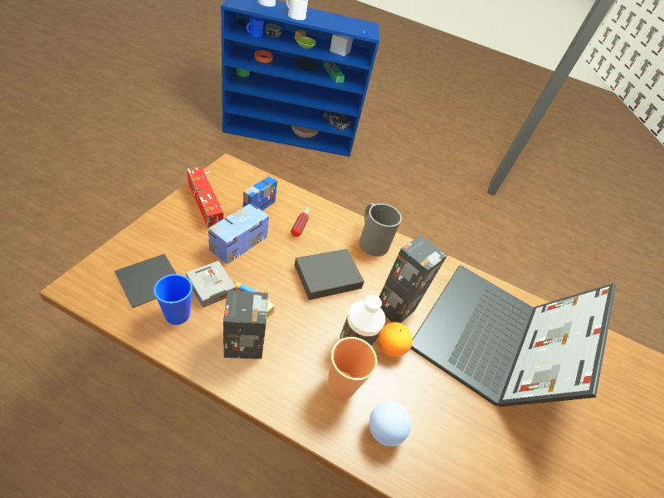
depth diff the screwdriver at 300,223 - the ball at 389,423: 34 cm.
farther of the box at 328,274 and pixel 105,391: Pixel 105,391.
measured depth of the laptop at 516,341: 90 cm.
distance between the ball at 389,423 and pixel 227,327: 31 cm.
pixel 227,327 depth: 69 cm.
pixel 388,251 camera distance: 103 cm.
pixel 153,227 range from camera: 95 cm.
line length the laptop at 516,341 to the box at 328,274: 45 cm.
